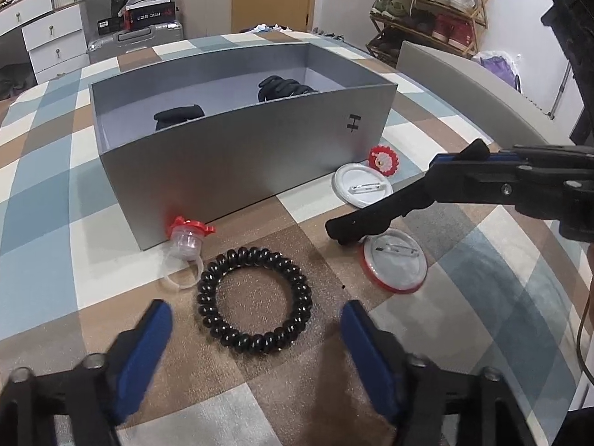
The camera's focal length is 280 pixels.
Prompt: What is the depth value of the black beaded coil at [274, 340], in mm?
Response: I'd say 107 millimetres.

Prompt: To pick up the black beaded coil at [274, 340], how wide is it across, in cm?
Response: That'd be about 4.9 centimetres.

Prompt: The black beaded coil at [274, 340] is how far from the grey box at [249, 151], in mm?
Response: About 85 millimetres, straight-line.

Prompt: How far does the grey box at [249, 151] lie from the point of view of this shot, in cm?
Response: It's roughly 12.9 centimetres from the lens.

